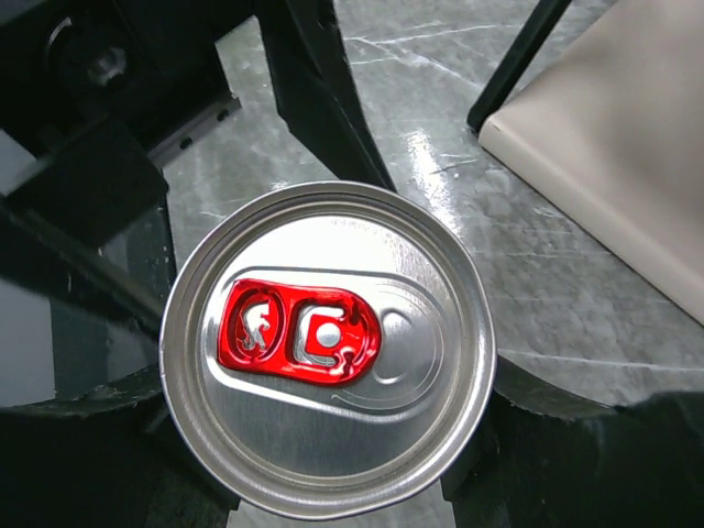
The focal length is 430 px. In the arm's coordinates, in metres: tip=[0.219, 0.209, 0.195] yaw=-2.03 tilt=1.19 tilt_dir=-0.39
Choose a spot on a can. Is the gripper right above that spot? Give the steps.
Can: pixel (328, 351)
Going straight down, the gripper lands at: (345, 315)
Error right in the image ~ 0.015 m (measured in the arm's xy plane; from this camera angle, the point appears left of the landing spot)
Error up in the image ~ -0.021 m
Image right, in the arm's axes = (cos(yaw), sin(yaw)) = (cos(-2.03), sin(-2.03)) = (-0.443, -0.896)
Image up, in the arm's axes = (-sin(yaw), cos(yaw)) = (0.896, -0.443)
Move = error right * image right + error up * image up = 0.015 * (-0.443, -0.896) + (-0.021) * (0.896, -0.443) = (-0.025, -0.004) m
Goal = tip + move = (0.219, 0.209) + (-0.025, -0.004) = (0.194, 0.205) m
Length of the move = sqrt((-0.025)**2 + (-0.004)**2) = 0.025 m
Lined up (within 0.02 m)? 0.025 >= 0.02, so no
